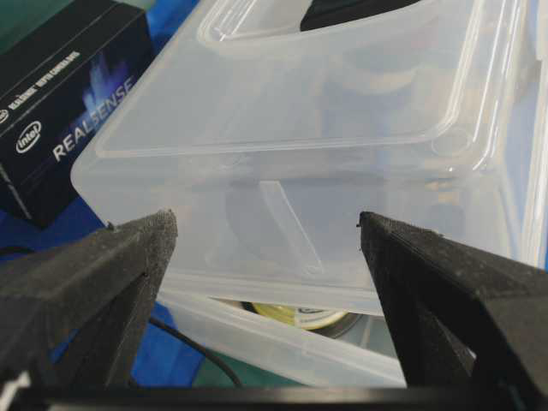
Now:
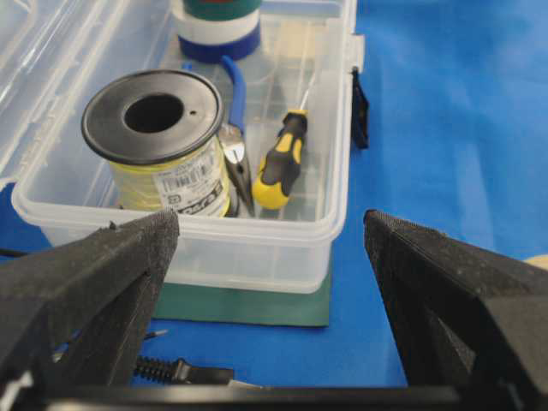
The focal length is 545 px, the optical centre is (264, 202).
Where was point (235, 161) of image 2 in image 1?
hidden
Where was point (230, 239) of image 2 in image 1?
[374, 374]
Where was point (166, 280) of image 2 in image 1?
[280, 373]
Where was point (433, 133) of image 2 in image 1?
out of view
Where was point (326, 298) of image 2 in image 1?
out of view
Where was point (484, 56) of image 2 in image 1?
out of view
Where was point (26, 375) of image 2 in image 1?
on the gripper
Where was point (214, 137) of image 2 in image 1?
hidden
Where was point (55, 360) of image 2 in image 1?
on the gripper
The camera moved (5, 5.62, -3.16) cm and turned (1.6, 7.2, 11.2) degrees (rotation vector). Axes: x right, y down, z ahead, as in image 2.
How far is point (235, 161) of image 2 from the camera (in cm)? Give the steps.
In image 1: hidden, so can't triangulate
Depth by eye ≈ 38.4 cm
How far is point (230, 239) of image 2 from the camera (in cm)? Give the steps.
In image 1: (374, 374)
Lens distortion: small
With the camera's turn undone = (374, 374) rotated by (-1.6, -7.2, -11.2) degrees = (337, 369)
Disparity in y = 369 − 239 = 130 px
Pixels from centre = 369 − 202 = 167 px
Depth = (focal length × move down − pixels from centre × move ahead) ÷ disparity = (545 × 5.62 − 167 × (-3.16)) ÷ 130 = (3062.9 − (-527.72)) ÷ 130 = 3590.62 ÷ 130 = 27.6 cm
